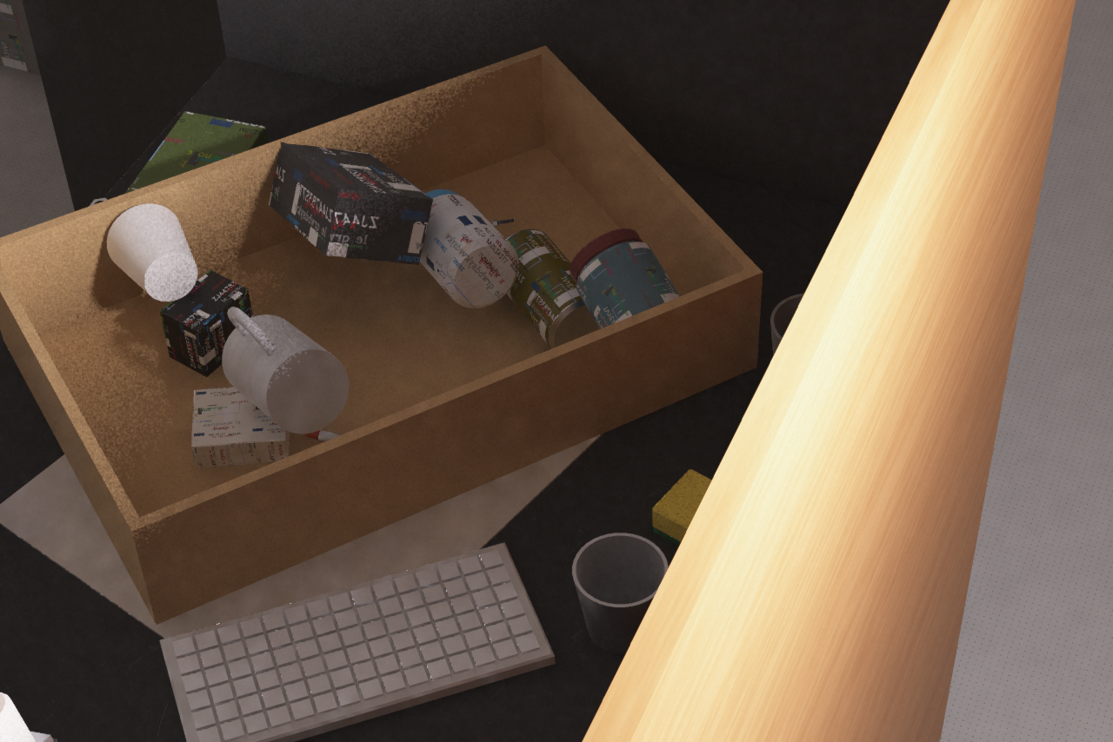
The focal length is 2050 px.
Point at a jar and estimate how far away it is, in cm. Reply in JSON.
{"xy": [620, 277], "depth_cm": 183.0}
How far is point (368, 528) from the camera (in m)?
1.783
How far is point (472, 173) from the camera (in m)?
2.129
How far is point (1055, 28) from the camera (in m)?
1.741
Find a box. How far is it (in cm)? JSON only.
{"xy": [349, 204], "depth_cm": 185.6}
